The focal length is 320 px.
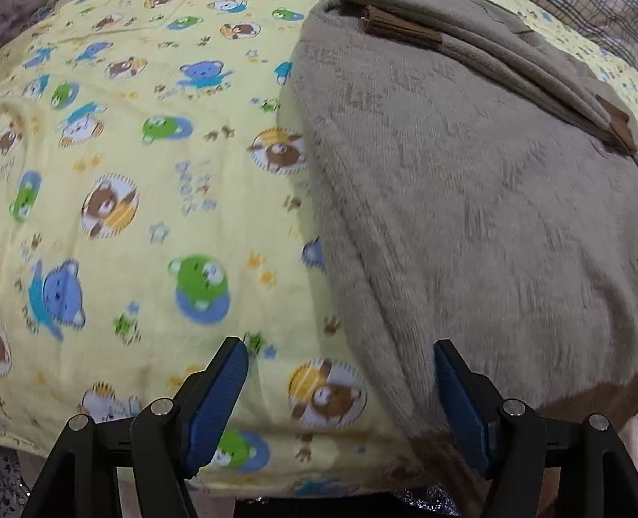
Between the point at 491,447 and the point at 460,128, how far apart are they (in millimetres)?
175

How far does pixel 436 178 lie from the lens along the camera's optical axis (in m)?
0.145

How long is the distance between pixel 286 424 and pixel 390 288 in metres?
0.068

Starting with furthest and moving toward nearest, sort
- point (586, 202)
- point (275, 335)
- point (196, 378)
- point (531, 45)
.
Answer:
point (531, 45), point (586, 202), point (275, 335), point (196, 378)

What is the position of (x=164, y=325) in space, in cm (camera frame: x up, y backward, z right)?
(-2.7, -11.7, -6.3)

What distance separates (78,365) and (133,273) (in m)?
0.050

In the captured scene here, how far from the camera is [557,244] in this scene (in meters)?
0.147

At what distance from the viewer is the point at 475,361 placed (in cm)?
11.7

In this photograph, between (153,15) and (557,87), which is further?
(557,87)

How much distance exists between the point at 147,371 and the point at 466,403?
0.116 meters

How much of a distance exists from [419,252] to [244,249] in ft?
0.243

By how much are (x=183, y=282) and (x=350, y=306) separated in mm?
69

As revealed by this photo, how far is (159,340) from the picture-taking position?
0.377 ft

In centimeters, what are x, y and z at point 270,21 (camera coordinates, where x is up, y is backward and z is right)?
(19.6, -20.9, -4.3)

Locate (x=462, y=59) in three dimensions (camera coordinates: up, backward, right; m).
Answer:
(0.178, -0.222, 0.124)

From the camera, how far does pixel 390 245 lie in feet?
0.409

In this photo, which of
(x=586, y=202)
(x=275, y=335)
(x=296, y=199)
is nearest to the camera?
(x=275, y=335)

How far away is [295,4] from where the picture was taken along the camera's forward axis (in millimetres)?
226

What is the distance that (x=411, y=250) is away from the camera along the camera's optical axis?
12.6 centimetres

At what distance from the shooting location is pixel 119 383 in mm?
106

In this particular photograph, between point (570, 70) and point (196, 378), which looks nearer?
point (196, 378)

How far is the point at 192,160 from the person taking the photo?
0.481ft

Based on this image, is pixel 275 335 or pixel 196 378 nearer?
pixel 196 378
